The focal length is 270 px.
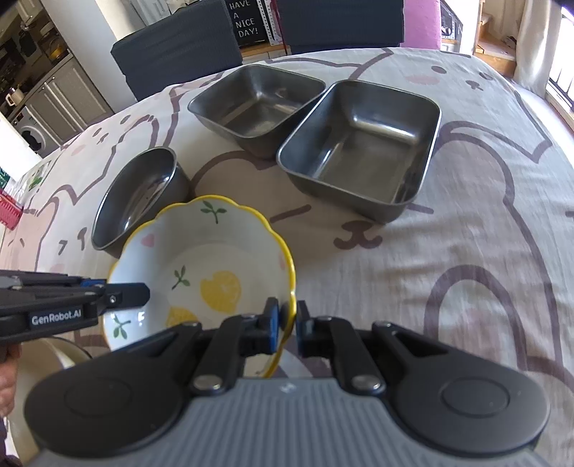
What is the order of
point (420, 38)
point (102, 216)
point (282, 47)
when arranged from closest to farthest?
point (102, 216), point (420, 38), point (282, 47)

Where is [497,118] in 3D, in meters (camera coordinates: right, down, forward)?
(0.264, -0.158, 0.229)

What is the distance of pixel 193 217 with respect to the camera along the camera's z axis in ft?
0.61

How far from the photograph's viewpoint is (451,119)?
239 mm

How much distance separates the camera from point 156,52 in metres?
0.60

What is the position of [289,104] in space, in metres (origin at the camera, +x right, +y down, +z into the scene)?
(0.003, -0.163, 0.283)

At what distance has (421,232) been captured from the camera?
0.627 feet

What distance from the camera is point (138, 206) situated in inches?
10.07

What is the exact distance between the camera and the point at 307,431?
42mm

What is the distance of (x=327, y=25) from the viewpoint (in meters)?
0.62

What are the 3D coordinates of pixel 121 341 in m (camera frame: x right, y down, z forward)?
(-0.121, 0.071, 0.159)

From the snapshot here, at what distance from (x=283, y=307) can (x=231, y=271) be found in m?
0.06

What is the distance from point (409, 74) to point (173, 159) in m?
0.33

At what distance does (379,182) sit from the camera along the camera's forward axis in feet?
0.72

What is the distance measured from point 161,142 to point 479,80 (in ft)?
1.57

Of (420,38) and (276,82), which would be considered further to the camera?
(420,38)

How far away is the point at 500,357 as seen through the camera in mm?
134

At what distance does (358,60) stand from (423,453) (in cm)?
43.7

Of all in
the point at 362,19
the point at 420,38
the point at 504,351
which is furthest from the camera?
the point at 420,38

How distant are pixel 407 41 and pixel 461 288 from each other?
5.790 feet

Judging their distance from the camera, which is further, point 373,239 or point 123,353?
point 373,239

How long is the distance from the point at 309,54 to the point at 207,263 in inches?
14.62

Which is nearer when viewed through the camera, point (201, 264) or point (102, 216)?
point (201, 264)
